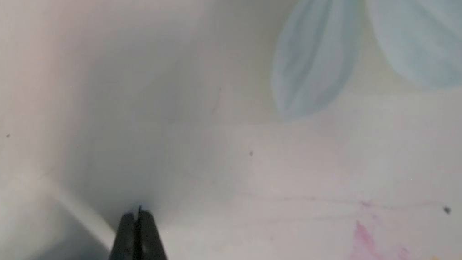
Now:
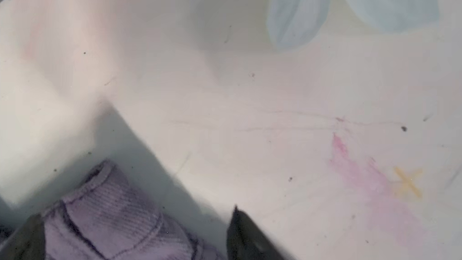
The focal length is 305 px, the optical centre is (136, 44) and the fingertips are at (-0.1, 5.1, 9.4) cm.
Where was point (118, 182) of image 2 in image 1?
out of view
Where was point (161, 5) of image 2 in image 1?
[121, 61]
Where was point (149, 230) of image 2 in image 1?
out of view
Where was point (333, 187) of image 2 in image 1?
out of view
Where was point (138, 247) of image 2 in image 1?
out of view
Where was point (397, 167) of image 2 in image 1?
[436, 258]
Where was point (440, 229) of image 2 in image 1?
out of view
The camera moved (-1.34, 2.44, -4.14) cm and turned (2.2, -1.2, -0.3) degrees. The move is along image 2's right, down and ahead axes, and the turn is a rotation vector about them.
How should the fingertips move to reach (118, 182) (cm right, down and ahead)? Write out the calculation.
In image 1: out of view, so can't triangulate
Depth ≈ 13.1 cm
Right of the camera ≈ -0.8 cm
Down from the camera ≈ 5.5 cm
From the fingertips = (right, down, depth) - fingertips = (-0.8, 5.5, 13.1) - (-0.1, 5.1, 9.4) = (-0.7, 0.4, 3.7) cm
Would the fingertips close on that exact spot? no
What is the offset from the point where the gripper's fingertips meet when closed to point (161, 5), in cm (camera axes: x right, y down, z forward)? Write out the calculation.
In image 1: (121, 61)
Lens distortion: small
Corrected for the turn = (121, 61) rotated by (-2.2, 1.2, 0.3) degrees = (127, 73)
Parallax in y = 73 - 5 = 68 px
Pixels from centre = 73 - 44 = 29 px
Depth = (focal length · move down - pixels from centre · move ahead) / parallax = (305 · 2.44 - 29 · (-4.14)) / 68 = (744.2 - (-120.06)) / 68 = 864.26 / 68 = 12.7 cm
Right of the camera = (x - centre x) · depth / focal length = (161 - 136) · 12.7 / 305 = 1.0 cm
Down from the camera = (y - centre y) · depth / focal length = (5 - 44) · 12.7 / 305 = -1.6 cm
From the fingertips = (right, down, depth) - fingertips = (1.0, -1.6, 12.7) - (-0.1, 5.1, 9.4) = (1.1, -6.7, 3.3) cm
Would the fingertips close on that exact spot? no
